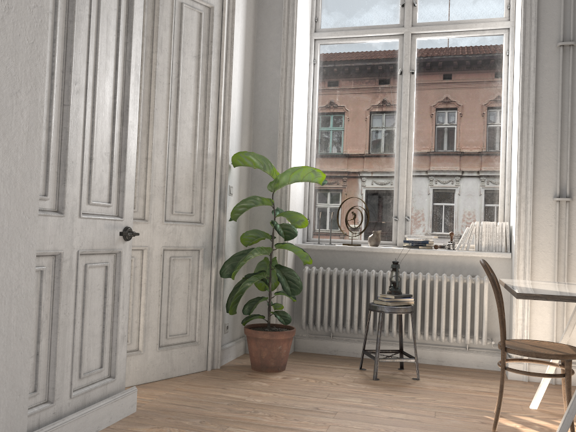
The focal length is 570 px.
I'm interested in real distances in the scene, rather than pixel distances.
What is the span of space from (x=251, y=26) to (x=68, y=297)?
3046 millimetres

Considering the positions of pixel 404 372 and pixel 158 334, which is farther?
pixel 404 372

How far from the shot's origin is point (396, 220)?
5055mm

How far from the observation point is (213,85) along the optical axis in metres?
4.23

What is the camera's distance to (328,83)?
5.30 meters

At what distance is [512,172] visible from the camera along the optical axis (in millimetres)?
4700

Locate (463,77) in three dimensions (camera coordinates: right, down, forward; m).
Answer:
(1.53, -1.20, 4.97)

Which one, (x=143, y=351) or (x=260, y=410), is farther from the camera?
(x=143, y=351)

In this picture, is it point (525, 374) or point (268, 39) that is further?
point (268, 39)

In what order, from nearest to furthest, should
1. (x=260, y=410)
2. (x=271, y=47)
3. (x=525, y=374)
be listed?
(x=525, y=374), (x=260, y=410), (x=271, y=47)

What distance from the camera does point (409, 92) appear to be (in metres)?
5.07

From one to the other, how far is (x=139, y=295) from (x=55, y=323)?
1.15 meters

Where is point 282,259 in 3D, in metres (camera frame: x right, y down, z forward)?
(-0.04, 0.36, 4.81)

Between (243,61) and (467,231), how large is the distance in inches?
90.8

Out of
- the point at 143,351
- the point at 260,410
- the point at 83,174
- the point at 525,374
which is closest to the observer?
the point at 83,174

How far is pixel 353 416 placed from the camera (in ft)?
10.6

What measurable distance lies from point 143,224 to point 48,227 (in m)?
1.23

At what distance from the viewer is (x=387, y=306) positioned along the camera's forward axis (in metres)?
4.16

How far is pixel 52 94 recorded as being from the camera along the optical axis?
8.38 feet

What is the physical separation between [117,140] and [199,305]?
60.1 inches

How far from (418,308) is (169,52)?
271 cm

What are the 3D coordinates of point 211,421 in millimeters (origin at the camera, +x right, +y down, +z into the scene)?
(-411, 1100, 3064)

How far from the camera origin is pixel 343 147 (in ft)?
17.2
